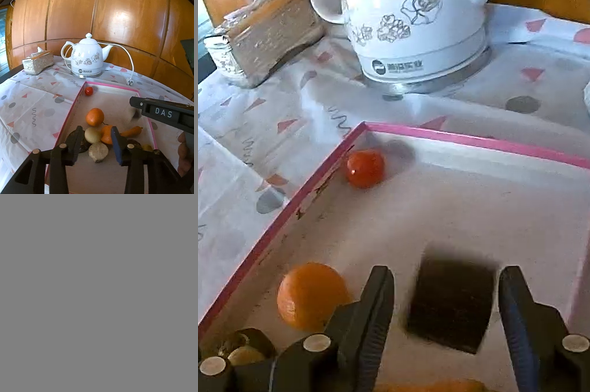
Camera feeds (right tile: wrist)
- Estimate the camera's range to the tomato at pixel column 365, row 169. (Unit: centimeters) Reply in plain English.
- The camera is separated from the tomato at pixel column 365, row 169 by 25.3 cm.
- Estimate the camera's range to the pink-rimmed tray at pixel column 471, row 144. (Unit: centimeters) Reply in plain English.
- The camera is separated from the pink-rimmed tray at pixel column 471, row 144 by 24.6 cm.
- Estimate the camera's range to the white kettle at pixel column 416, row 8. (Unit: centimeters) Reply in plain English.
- The camera is separated from the white kettle at pixel column 416, row 8 by 29.3 cm.
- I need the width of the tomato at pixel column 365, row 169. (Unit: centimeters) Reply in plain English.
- To grasp the tomato at pixel column 365, row 169, the gripper must open about 3.1 cm.
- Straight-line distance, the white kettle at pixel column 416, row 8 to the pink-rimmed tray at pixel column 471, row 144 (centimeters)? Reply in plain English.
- The white kettle at pixel column 416, row 8 and the pink-rimmed tray at pixel column 471, row 144 are 14.4 cm apart.
